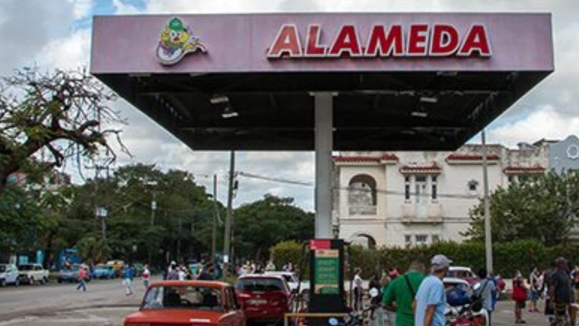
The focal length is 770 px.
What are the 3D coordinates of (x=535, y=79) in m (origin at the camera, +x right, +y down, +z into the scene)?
(4.45, -1.50, 13.84)

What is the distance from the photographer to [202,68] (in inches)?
520

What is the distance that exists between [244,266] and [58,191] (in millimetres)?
34359

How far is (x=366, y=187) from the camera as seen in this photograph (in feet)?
158

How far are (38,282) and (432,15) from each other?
5284 cm

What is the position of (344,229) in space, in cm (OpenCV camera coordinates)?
(344, 418, 4815)

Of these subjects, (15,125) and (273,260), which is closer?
(15,125)

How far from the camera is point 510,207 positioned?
43.4 meters

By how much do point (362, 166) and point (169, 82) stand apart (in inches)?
1338

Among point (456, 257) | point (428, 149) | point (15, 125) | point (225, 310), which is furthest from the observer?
point (456, 257)

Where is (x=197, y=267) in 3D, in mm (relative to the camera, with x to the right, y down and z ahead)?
(-6273, 7143, 52302)

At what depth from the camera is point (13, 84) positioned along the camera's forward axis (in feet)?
53.5

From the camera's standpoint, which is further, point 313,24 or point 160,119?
point 160,119

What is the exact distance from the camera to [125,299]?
3778 cm

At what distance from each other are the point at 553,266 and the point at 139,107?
972cm

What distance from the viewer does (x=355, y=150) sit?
76.5 ft

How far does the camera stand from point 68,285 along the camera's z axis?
57871 mm

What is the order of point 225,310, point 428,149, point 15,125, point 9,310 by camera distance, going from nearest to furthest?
point 225,310
point 15,125
point 428,149
point 9,310

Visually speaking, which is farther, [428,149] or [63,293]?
[63,293]

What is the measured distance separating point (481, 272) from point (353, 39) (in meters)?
5.99

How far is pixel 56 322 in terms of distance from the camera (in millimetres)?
23521

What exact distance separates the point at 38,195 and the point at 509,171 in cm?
3564

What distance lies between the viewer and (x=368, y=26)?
1309 cm
